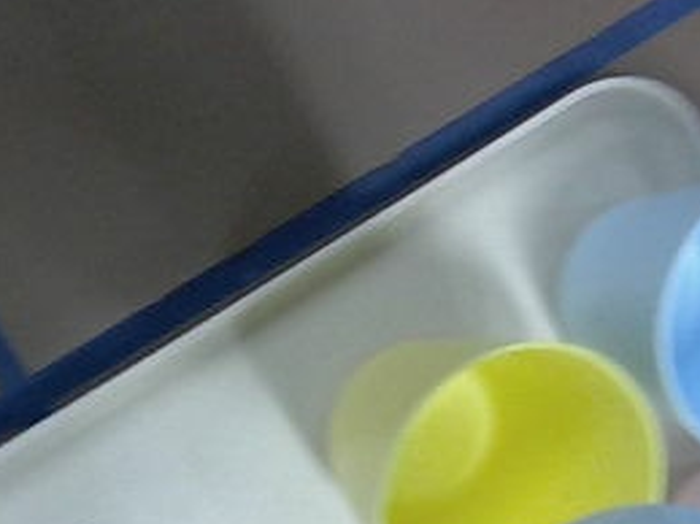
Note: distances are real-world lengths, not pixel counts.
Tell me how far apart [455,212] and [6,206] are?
0.128m

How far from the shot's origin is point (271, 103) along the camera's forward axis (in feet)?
1.189

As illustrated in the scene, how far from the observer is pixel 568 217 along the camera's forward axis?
1.271ft

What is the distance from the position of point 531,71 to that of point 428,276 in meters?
0.070

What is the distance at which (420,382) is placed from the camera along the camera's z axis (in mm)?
312

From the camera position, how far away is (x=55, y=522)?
13.73 inches

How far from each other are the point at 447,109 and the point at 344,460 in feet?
0.361

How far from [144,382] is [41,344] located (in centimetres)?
3.0

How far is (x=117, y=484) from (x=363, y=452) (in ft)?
0.259

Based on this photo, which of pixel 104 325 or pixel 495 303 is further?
pixel 495 303

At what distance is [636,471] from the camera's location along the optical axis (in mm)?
315

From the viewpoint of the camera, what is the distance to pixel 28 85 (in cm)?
34.3

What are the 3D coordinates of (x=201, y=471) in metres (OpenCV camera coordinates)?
(-0.043, 0.061, 0.360)

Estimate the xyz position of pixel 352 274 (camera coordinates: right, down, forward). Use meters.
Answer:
(0.001, 0.004, 0.368)

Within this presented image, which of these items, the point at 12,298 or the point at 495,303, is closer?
the point at 12,298

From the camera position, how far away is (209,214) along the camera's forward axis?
35.9 cm

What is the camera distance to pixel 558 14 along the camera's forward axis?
15.17 inches

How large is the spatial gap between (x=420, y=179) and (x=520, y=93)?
41 millimetres

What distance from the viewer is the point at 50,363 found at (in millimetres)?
349

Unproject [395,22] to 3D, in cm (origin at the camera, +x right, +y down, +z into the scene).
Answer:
(1.3, -6.9, 37.1)

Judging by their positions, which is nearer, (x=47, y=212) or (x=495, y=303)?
(x=47, y=212)
